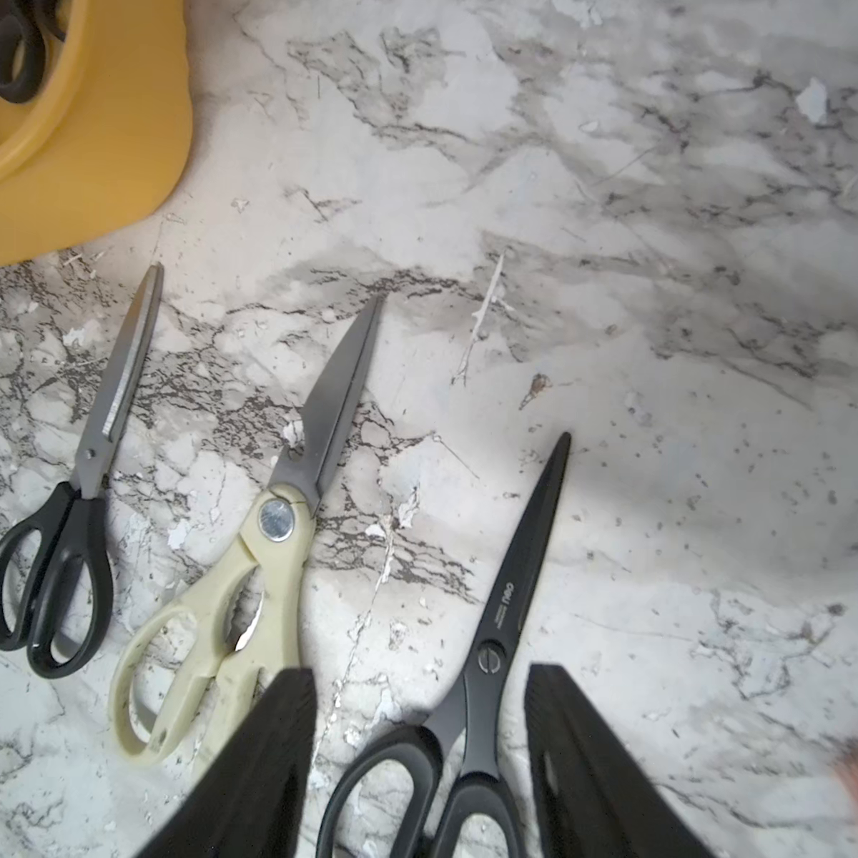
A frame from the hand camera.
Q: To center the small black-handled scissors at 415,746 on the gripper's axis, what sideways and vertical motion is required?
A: right by 0.1 inches / down by 2.9 inches
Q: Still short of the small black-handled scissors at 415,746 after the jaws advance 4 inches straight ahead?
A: no
